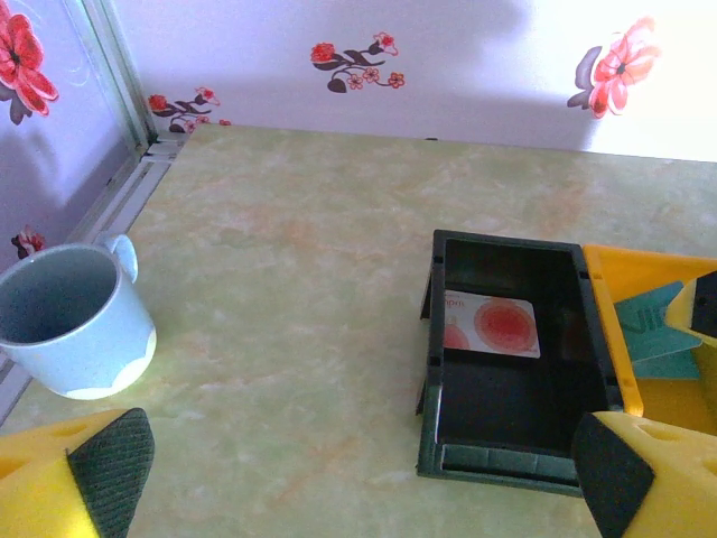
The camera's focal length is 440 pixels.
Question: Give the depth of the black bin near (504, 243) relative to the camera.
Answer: Maybe 35.7 cm.

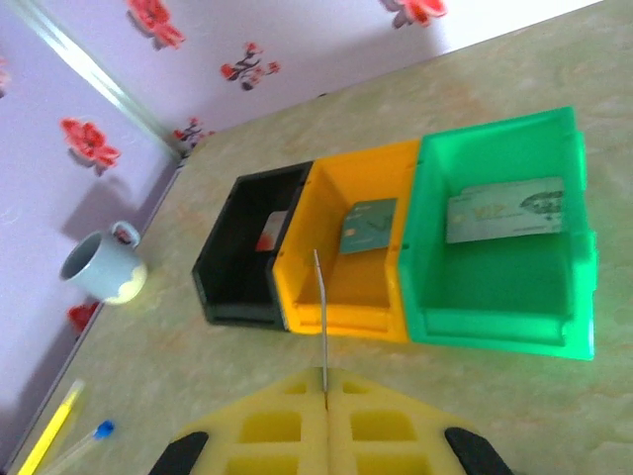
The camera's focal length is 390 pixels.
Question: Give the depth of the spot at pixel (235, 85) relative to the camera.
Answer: Maybe 70.7 cm.

